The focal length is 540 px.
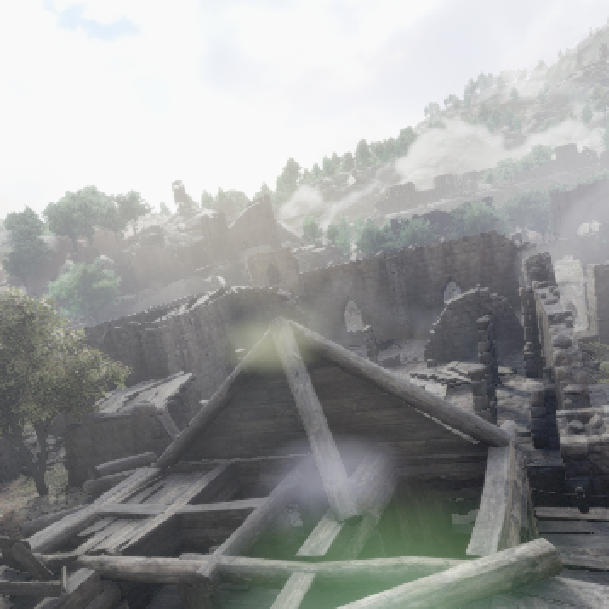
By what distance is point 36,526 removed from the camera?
12.6 metres

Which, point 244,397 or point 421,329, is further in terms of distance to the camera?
point 421,329

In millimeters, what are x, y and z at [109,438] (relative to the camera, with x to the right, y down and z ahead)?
(-7191, 5025, 19433)

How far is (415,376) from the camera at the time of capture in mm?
32637

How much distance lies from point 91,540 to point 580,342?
37846mm

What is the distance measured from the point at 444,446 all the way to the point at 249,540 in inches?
178

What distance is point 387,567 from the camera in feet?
22.8

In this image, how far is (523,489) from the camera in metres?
10.5

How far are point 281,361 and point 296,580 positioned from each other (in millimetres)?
4768

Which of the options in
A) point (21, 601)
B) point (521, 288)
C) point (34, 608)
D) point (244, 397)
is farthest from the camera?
point (521, 288)

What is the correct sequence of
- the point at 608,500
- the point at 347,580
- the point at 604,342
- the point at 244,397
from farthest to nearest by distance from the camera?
the point at 604,342, the point at 608,500, the point at 244,397, the point at 347,580

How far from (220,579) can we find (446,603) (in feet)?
12.5

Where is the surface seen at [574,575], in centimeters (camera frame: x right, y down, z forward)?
(560, 564, 1051)

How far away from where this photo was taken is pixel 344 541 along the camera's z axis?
8.46m

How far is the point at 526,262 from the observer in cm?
2807

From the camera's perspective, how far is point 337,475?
29.6 ft

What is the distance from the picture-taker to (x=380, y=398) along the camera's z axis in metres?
11.4

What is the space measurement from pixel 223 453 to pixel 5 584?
239 inches

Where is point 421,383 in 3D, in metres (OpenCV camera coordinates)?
(6.44, 4.57, 29.81)

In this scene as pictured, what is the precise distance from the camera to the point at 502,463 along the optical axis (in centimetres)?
973

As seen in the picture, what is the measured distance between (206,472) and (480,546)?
772 cm

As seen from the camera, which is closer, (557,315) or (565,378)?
(565,378)

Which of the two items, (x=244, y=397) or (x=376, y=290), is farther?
(x=376, y=290)
